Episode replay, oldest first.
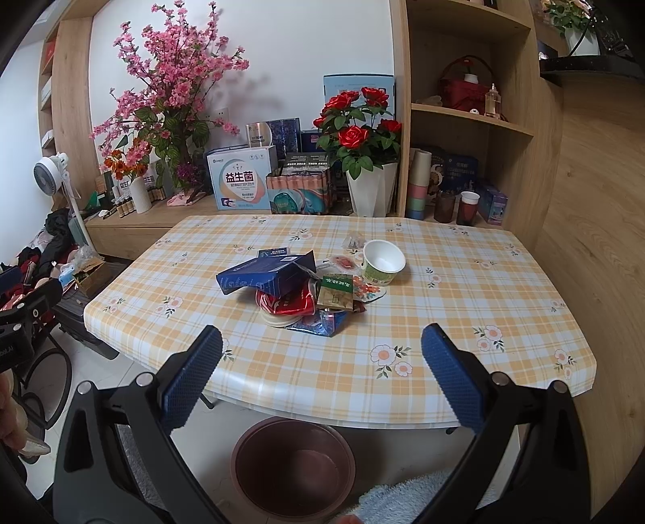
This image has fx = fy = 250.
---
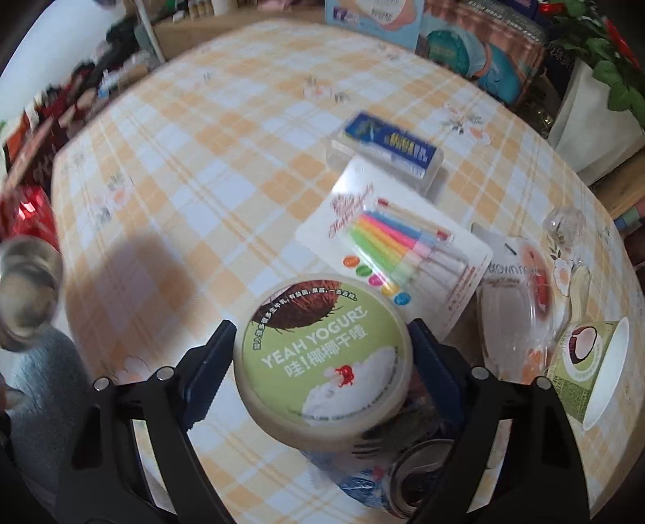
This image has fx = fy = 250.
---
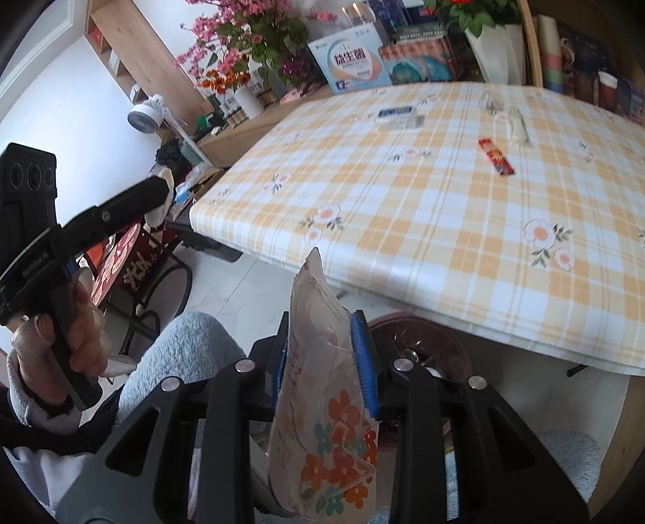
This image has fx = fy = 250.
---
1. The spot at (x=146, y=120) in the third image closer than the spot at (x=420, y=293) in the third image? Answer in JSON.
{"answer": false}
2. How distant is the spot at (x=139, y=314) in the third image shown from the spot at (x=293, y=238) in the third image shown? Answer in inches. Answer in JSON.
{"answer_in": 67.5}
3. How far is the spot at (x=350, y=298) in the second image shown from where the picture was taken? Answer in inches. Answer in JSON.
{"answer_in": 4.2}
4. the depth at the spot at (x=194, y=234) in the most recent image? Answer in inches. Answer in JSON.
{"answer_in": 46.7}
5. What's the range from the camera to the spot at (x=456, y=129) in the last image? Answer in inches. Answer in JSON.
{"answer_in": 13.0}
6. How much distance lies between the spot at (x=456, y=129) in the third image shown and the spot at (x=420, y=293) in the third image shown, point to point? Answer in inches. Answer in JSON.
{"answer_in": 11.8}
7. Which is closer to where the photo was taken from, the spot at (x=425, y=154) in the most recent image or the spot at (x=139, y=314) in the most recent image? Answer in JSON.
{"answer": "spot at (x=425, y=154) in the most recent image"}
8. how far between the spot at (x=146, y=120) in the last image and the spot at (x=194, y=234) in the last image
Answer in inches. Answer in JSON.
{"answer_in": 36.1}
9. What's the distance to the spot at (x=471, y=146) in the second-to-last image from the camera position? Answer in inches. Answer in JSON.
{"answer_in": 7.8}
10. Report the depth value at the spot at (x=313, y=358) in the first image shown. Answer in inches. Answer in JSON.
{"answer_in": 14.0}
